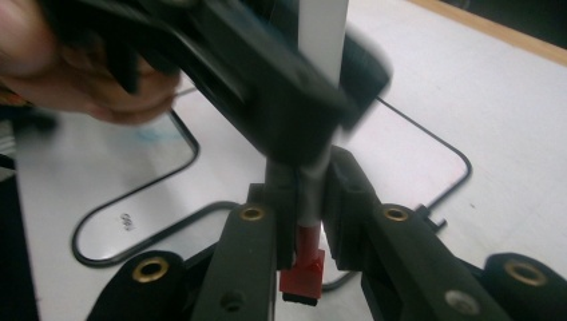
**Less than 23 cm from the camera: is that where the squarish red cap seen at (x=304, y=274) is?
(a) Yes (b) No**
a

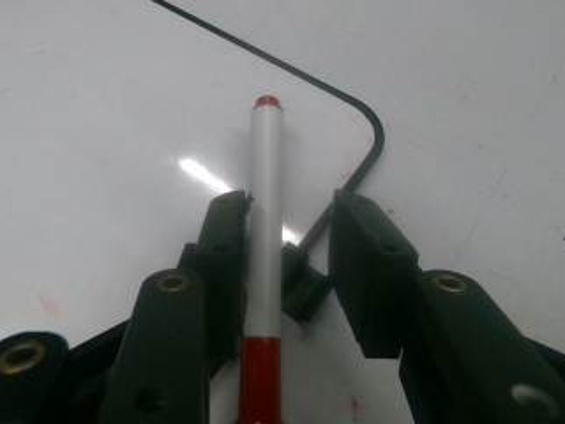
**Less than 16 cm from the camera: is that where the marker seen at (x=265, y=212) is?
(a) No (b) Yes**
b

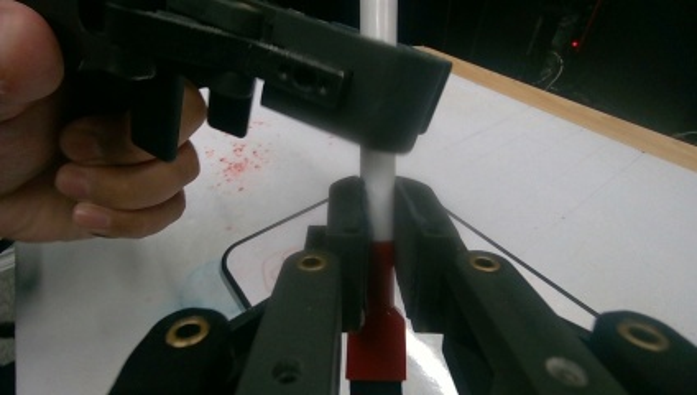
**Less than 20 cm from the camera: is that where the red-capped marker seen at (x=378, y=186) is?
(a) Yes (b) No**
a

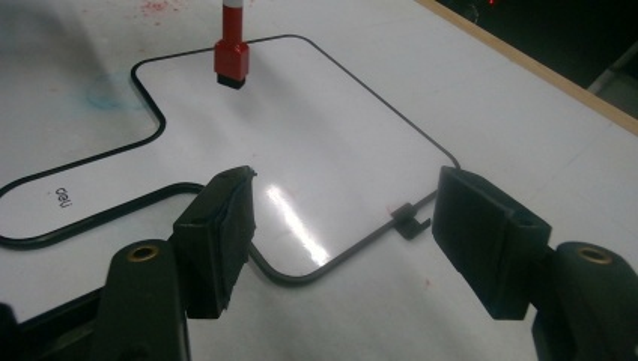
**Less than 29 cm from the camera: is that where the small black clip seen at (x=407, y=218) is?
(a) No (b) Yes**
b

